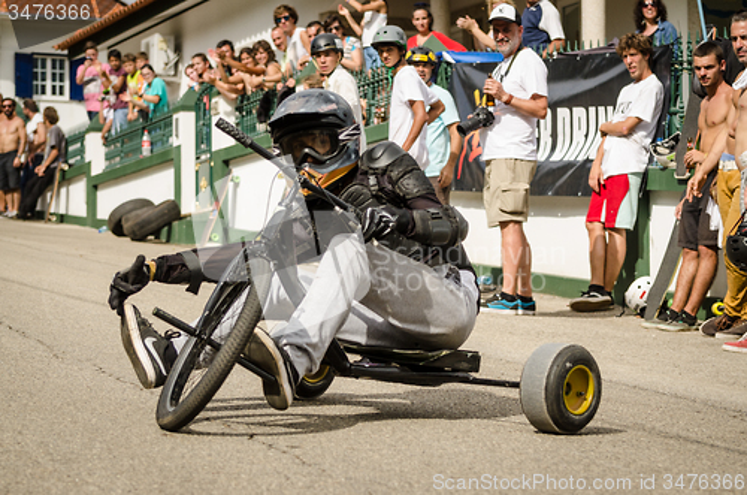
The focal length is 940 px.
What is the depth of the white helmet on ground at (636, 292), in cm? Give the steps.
Edges: (645, 276), (634, 312)
Actual size ≈ 32.3 cm
Apparent size = √((645 - 634)² + (312 - 276)²) = 38 px
Distance = focal length × actual size / apparent size = 940 × 32.3 / 38 = 799.0 cm
